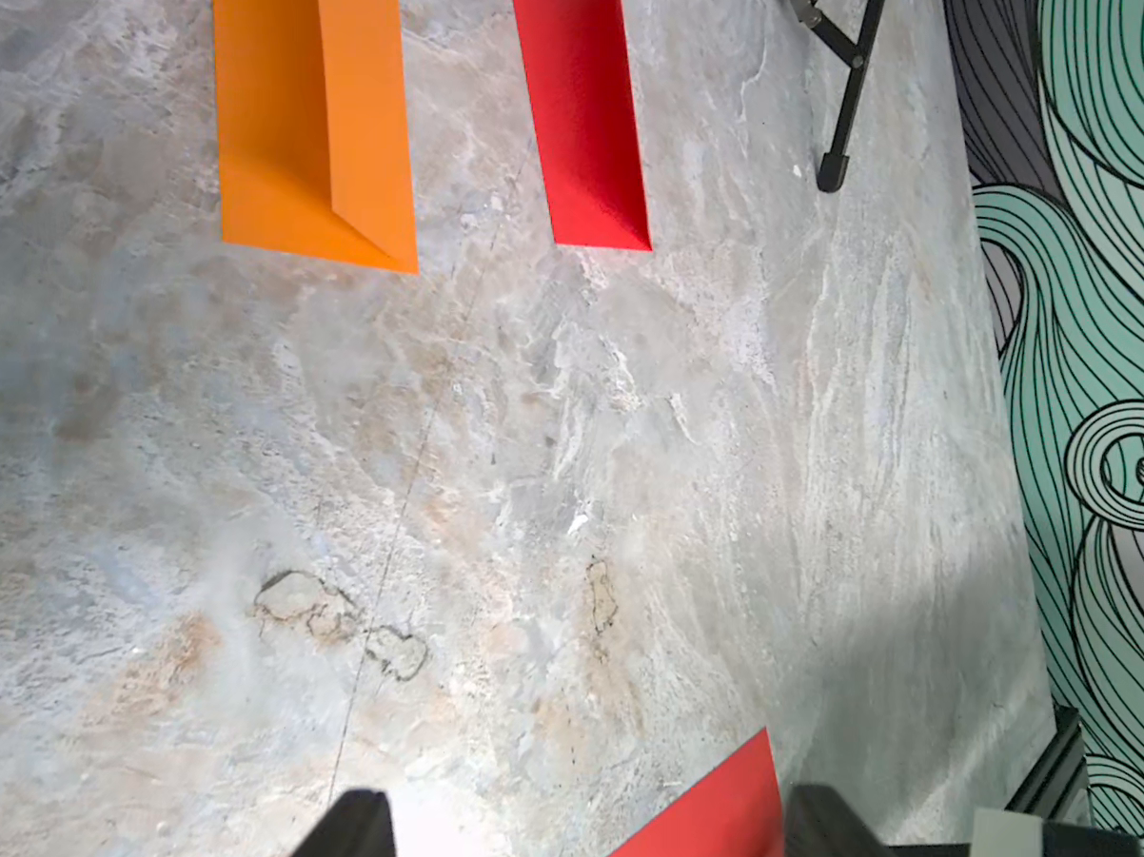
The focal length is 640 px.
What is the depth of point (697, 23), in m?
0.349
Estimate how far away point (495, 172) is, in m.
0.253
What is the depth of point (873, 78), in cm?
48.5
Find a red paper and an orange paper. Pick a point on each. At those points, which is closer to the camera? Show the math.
Red paper: pixel (571, 7), depth ≈ 28.8 cm
Orange paper: pixel (317, 193), depth ≈ 20.7 cm
Compare the depths: 20.7 < 28.8
Answer: orange paper
